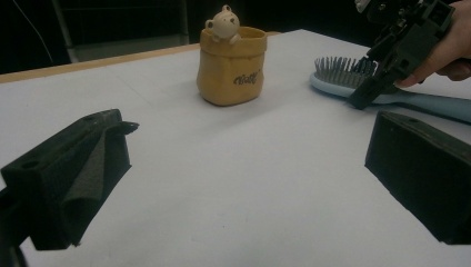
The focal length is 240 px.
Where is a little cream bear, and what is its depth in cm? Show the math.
Pixel: (222, 22)
Opposite edges: (215, 15), (236, 40)
Span in the image = √((236 - 215)² + (40 - 15)²) = 33 px
Actual span ≈ 4.0 cm
Distance = focal length · actual span / span in the image = 240 · 4.0 / 33 = 29.1 cm
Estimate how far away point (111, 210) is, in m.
0.21
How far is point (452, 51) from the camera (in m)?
0.31
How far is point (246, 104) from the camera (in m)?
0.39
